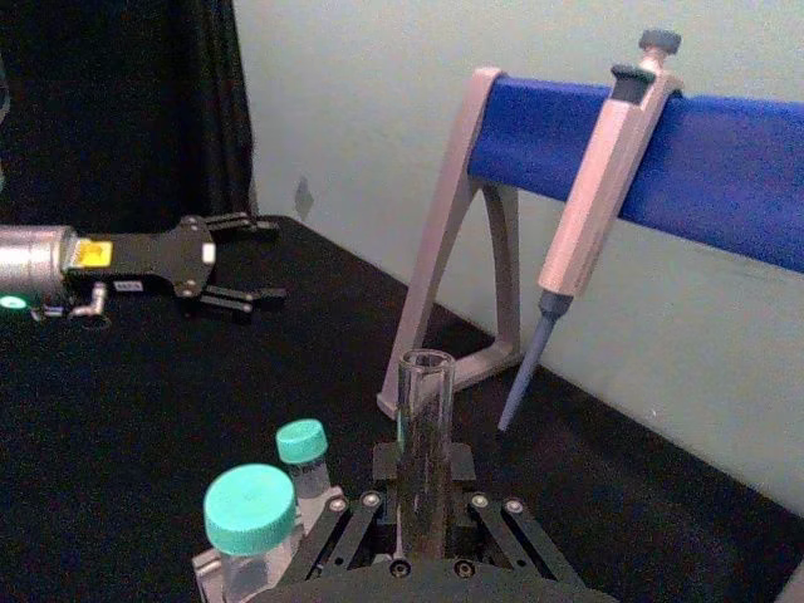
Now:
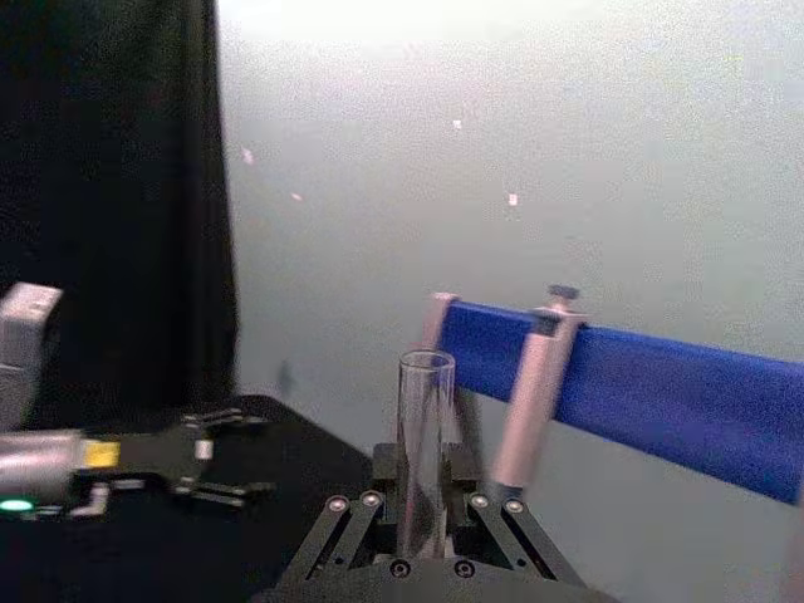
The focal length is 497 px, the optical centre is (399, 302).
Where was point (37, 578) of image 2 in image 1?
[65, 376]
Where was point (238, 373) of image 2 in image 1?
[255, 191]
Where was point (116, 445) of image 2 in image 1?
[110, 244]
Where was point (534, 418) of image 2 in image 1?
[595, 217]
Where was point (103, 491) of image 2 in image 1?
[103, 292]
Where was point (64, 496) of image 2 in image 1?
[62, 296]
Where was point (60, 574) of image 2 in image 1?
[87, 374]
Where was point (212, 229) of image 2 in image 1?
[215, 22]
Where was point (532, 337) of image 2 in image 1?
[607, 106]
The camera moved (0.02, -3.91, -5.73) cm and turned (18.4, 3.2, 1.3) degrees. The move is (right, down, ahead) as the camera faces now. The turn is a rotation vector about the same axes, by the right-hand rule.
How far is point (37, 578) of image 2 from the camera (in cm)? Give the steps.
In image 1: (65, 376)
Lens distortion: small
Without the rotation = (65, 376) rotated by (-18.4, -3.2, -1.3) degrees = (-15, 571)
Shift in x = -15 - 37 = -52 px
Pixels from centre = -15 - 399 = -414 px
Depth = (focal length * move right - pixels from centre * move ahead) / shift = (497 * 0.02 - (-414) * (-5.73)) / (-52) = (9.94 - 2372.22) / (-52) = -2362.28 / (-52) = 45.4 cm
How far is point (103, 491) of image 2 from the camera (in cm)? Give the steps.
In image 1: (103, 292)
Lens distortion: small
Without the rotation = (103, 292) rotated by (-18.4, -3.2, -1.3) degrees = (49, 467)
Shift in x = 49 - 103 = -54 px
Pixels from centre = 49 - 399 = -350 px
Depth = (focal length * move right - pixels from centre * move ahead) / shift = (497 * 0.02 - (-350) * (-5.73)) / (-54) = (9.94 - 2005.5) / (-54) = -1995.56 / (-54) = 37.0 cm
